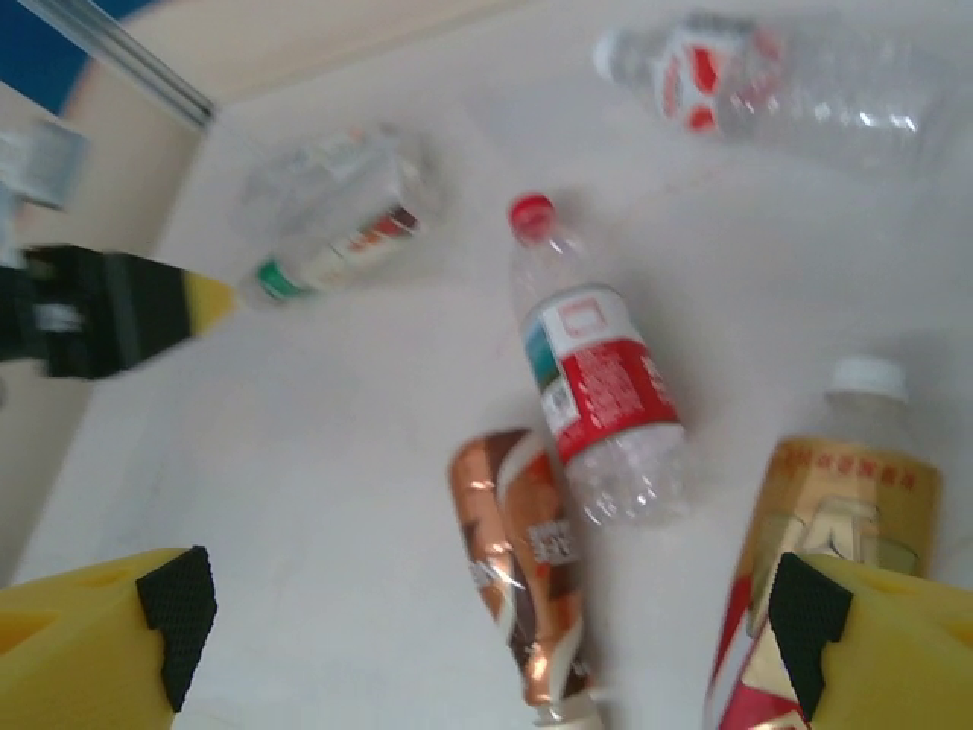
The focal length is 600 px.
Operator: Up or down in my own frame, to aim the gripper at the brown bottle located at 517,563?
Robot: down
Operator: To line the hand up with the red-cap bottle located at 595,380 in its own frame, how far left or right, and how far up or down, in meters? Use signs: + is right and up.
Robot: [0.054, -0.075]
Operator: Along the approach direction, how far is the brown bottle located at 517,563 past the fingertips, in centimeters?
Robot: 15.4
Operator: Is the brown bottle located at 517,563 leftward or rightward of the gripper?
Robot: right
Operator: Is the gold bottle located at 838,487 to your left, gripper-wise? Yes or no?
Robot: No
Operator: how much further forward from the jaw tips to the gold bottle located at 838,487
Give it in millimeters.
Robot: 120
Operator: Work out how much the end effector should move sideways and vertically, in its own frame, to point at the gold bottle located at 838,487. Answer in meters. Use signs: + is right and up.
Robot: [0.138, -0.076]
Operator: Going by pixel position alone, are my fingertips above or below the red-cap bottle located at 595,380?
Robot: Below
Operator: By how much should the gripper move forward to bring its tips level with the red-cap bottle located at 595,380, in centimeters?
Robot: 20.5
